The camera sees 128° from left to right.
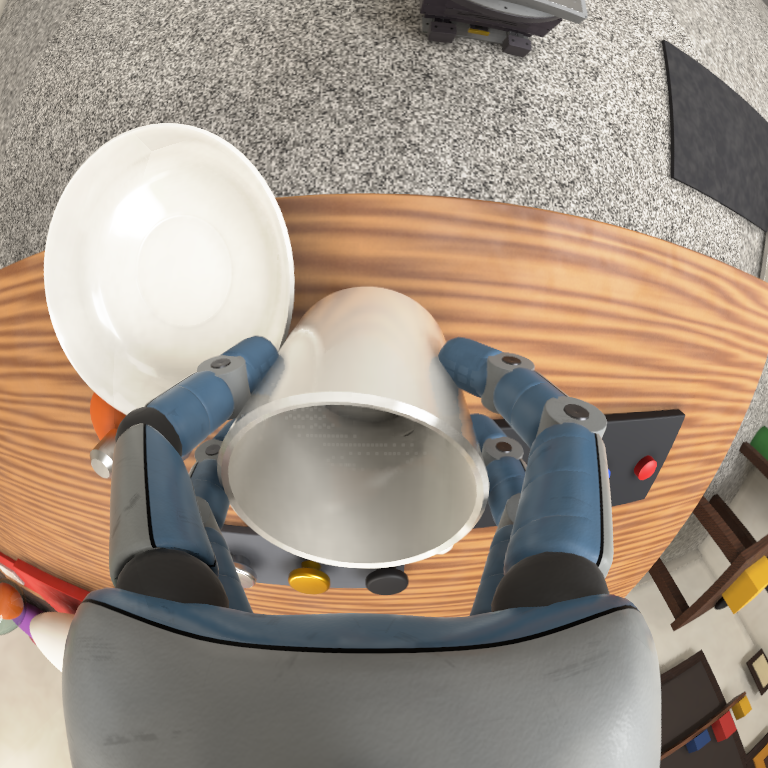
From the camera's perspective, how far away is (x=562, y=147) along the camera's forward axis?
2.475 ft

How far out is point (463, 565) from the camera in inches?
14.07

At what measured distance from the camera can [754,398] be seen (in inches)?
48.87

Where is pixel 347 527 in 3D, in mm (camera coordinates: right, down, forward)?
(-17, 65, 147)

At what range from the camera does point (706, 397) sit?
0.269m

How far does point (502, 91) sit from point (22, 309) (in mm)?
1125

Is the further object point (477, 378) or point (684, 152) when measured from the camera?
point (684, 152)

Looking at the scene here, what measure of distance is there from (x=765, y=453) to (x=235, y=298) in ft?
9.719

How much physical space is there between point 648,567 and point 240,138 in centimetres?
137.8

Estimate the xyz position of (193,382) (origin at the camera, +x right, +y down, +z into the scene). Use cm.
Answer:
(-5.4, 0.0, 8.8)

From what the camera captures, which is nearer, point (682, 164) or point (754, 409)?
point (682, 164)

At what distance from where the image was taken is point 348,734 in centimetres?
1.8

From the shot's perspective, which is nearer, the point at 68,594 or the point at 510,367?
the point at 510,367

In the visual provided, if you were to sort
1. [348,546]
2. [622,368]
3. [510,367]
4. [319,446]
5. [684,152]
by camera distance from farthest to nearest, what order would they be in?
[684,152]
[622,368]
[319,446]
[348,546]
[510,367]

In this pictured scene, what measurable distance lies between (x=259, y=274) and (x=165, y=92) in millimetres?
1076

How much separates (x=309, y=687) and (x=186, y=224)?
23.5 centimetres

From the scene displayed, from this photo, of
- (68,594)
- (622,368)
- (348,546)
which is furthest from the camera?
(68,594)

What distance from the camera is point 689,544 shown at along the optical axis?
1931mm

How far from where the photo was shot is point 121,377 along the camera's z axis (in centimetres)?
19.2

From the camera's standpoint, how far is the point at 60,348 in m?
0.214

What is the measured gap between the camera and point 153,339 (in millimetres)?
206

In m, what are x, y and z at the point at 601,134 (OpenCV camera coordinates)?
(0.678, -0.778, 0.721)

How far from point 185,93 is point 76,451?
101.7 cm
